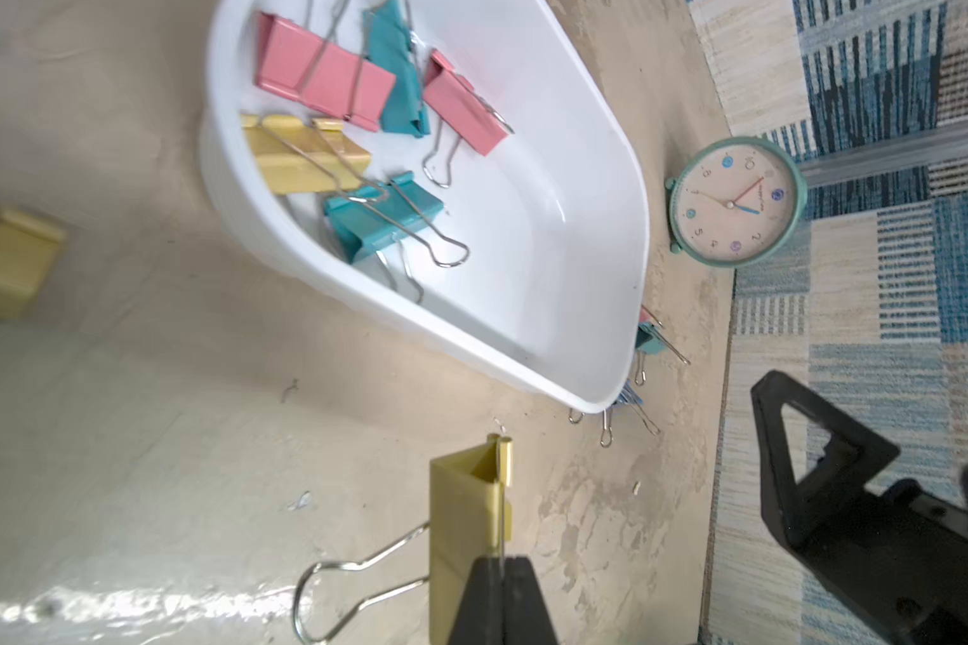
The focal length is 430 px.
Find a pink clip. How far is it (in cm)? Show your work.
Position in the image: (451, 97)
Endpoints: (428, 71), (496, 144)
Apparent span = sqrt((496 - 428)^2 + (144 - 71)^2) = 100 px
Physical span: about 5.1 cm
Distance = focal length * physical span / apparent span = 430 * 5.1 / 100 = 21.9 cm
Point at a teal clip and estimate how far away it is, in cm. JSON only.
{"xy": [388, 33], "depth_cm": 19.8}
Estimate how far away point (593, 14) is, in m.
0.349
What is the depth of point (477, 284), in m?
0.253
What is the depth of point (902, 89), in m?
0.596
